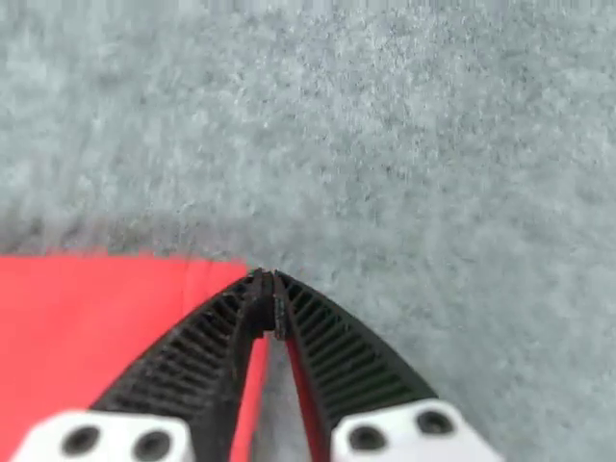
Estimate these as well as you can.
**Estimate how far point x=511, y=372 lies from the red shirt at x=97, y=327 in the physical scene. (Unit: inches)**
6.3 inches

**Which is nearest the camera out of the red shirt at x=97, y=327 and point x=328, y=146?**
the red shirt at x=97, y=327

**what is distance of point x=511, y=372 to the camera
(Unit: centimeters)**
18.3 centimeters

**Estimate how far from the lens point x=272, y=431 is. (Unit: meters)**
0.164 meters

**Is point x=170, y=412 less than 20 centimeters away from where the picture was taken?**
yep

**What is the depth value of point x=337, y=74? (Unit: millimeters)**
164 millimeters

